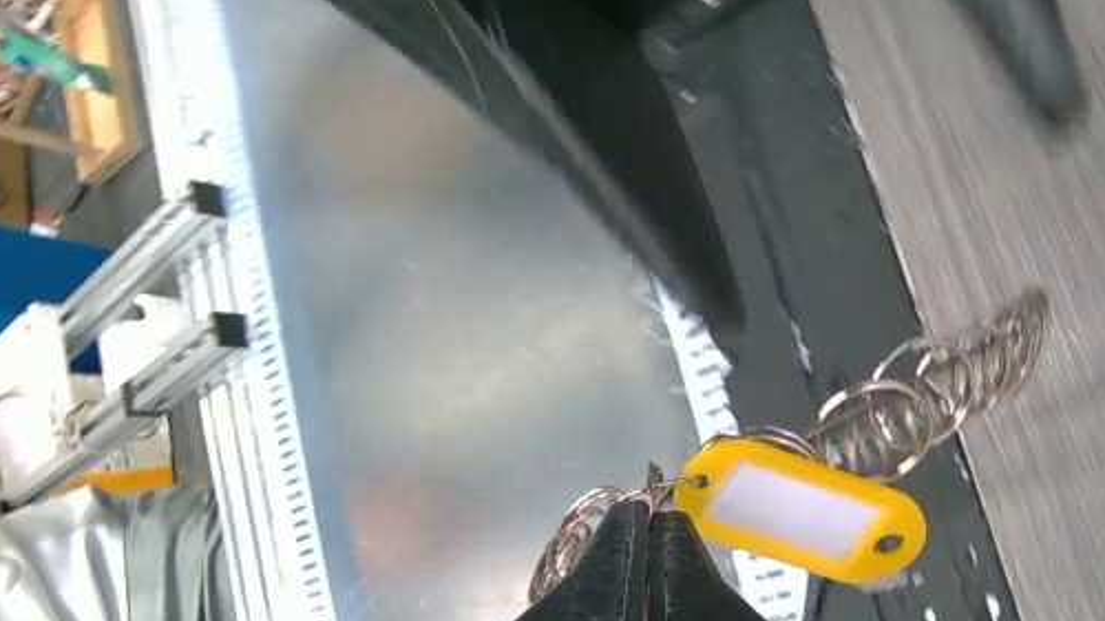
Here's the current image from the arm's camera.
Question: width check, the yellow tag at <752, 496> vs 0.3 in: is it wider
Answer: yep

